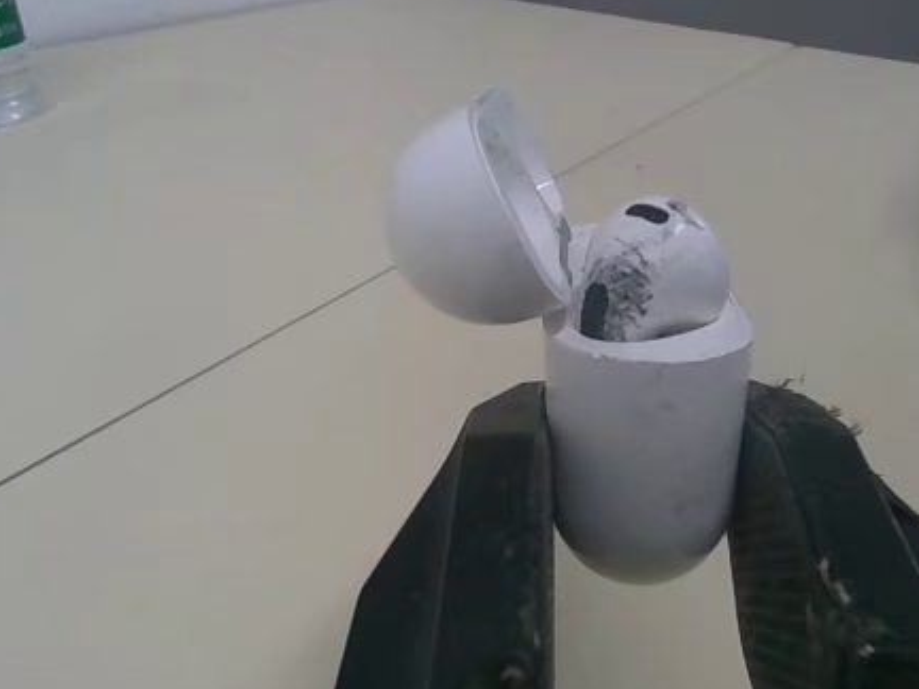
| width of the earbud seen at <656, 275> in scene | 1.3cm. |
